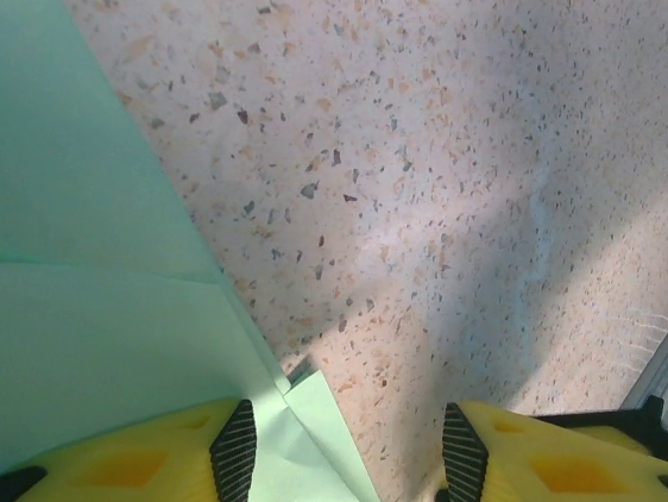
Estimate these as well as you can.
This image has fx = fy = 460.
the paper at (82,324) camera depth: 2.8 in
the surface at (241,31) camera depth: 3.2 in
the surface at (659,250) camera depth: 12.6 in
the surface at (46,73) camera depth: 2.5 in
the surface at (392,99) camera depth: 4.3 in
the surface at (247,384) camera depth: 3.7 in
